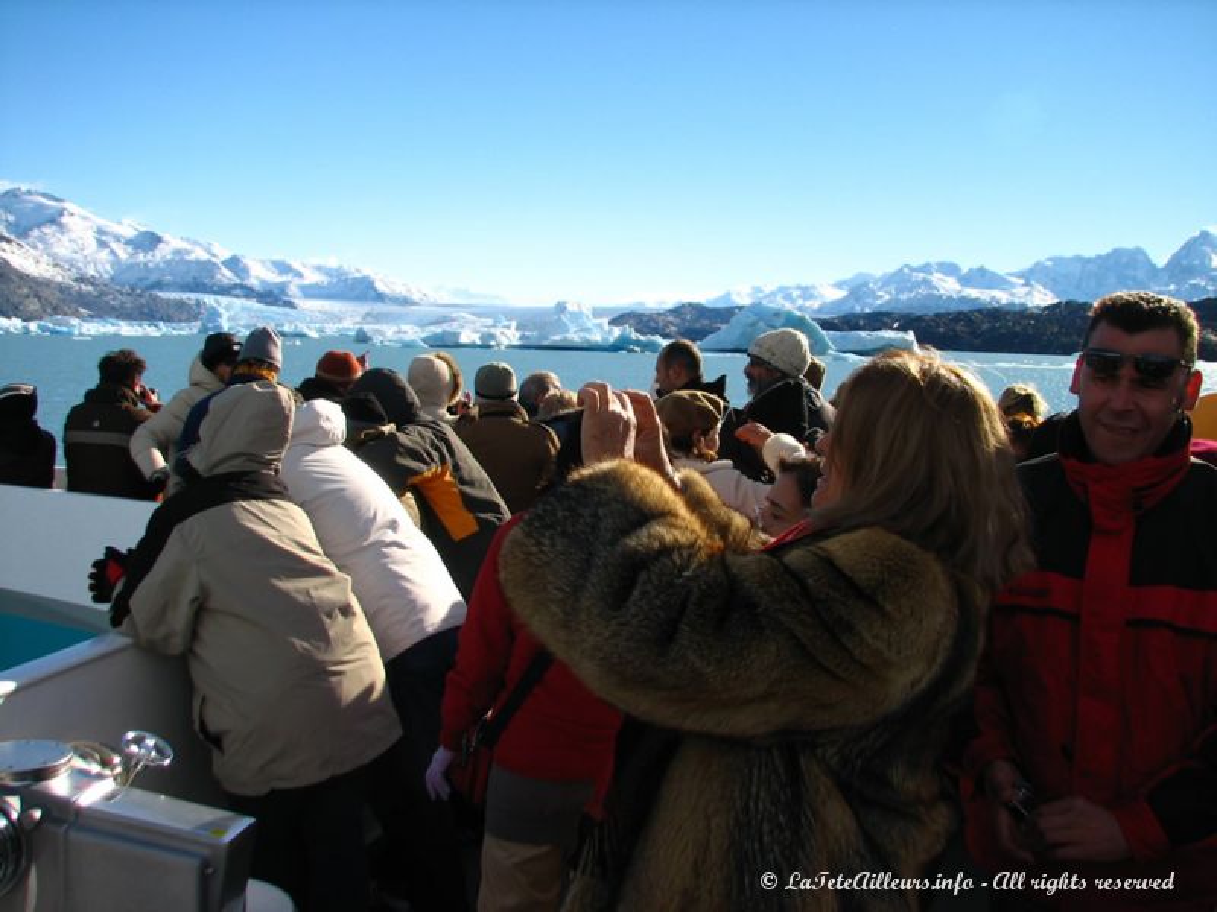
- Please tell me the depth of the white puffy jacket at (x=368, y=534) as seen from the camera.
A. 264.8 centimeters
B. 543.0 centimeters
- A. 264.8 centimeters
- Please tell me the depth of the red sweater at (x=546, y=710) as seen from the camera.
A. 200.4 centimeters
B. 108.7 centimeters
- A. 200.4 centimeters
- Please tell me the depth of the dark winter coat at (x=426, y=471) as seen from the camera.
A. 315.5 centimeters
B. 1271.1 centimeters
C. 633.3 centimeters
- A. 315.5 centimeters
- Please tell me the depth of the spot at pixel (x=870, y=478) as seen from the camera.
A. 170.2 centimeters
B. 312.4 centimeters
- A. 170.2 centimeters
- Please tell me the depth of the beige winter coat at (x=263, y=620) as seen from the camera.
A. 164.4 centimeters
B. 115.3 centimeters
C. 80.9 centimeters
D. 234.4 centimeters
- D. 234.4 centimeters
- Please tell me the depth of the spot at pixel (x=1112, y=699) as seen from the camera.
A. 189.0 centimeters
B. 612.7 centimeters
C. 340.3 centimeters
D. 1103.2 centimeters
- A. 189.0 centimeters
